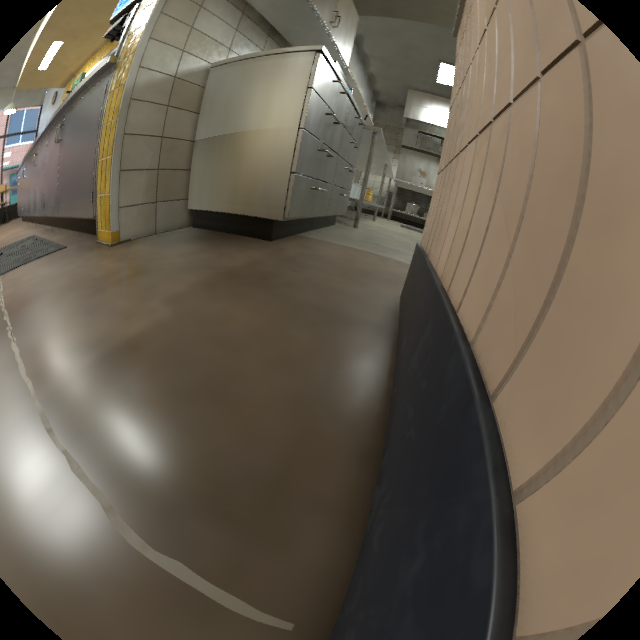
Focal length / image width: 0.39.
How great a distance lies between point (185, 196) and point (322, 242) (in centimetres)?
73.2

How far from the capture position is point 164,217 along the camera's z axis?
36.16 inches

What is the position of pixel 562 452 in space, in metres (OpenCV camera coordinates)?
(0.071, 0.039, 0.040)

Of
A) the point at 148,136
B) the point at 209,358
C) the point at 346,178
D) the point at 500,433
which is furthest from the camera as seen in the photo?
the point at 346,178

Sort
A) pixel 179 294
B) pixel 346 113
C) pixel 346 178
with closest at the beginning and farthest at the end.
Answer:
pixel 179 294
pixel 346 113
pixel 346 178

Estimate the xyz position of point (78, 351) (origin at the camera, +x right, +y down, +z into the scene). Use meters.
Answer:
(-0.381, 0.050, 0.256)

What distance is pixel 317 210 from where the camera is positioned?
120.6 cm

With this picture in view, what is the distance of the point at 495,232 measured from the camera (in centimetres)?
13.4

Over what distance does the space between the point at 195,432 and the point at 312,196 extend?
1112 millimetres

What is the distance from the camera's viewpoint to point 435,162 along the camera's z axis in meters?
3.99

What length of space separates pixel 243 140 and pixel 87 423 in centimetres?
108.0

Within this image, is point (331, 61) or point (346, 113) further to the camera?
point (346, 113)

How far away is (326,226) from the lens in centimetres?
169.8

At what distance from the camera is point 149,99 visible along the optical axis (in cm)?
52.5

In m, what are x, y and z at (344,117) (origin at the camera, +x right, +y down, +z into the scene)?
(0.138, -1.140, 1.062)

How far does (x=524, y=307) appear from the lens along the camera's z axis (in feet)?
0.29

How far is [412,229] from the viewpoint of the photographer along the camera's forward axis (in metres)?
3.55

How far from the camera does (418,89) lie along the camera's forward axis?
2667 millimetres

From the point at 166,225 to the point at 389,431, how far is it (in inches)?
47.39

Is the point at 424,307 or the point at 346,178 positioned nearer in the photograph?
the point at 424,307

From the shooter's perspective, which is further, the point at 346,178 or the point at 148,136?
the point at 346,178

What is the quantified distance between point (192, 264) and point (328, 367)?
1.712 ft

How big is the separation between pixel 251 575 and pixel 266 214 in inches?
41.17
